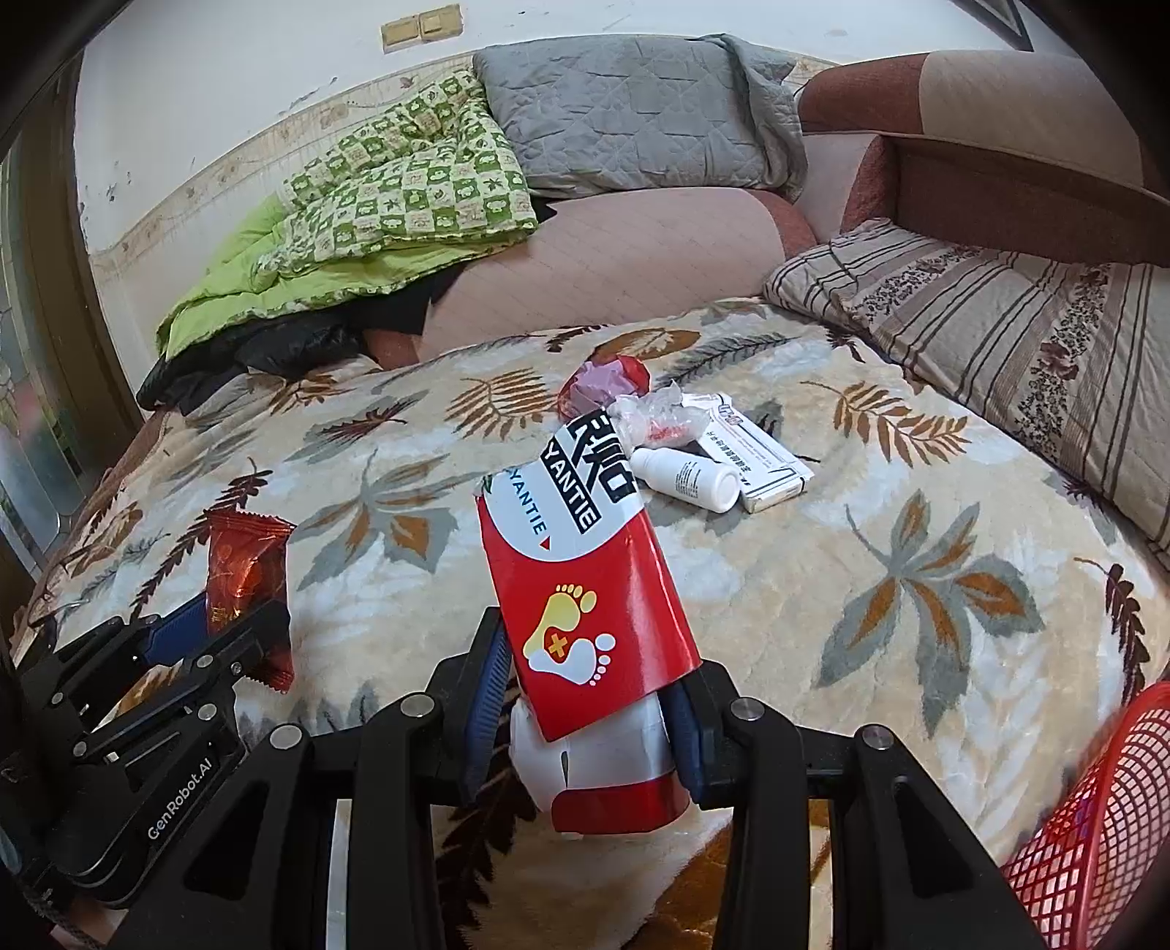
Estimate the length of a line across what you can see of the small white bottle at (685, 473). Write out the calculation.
Physical size ≈ 3.0 cm
Edges: (676, 499), (692, 454)
Size in the image = √((692 - 676)² + (499 - 454)²) = 48 px
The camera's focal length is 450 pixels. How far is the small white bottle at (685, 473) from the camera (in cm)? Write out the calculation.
Depth = focal length · physical size / size in the image = 450 · 3.0 / 48 = 28.1 cm
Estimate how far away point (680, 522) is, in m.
0.271
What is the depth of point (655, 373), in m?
0.442
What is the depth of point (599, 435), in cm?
10.0
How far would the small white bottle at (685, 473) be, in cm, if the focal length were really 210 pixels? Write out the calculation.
Depth = focal length · physical size / size in the image = 210 · 3.0 / 48 = 13.1 cm
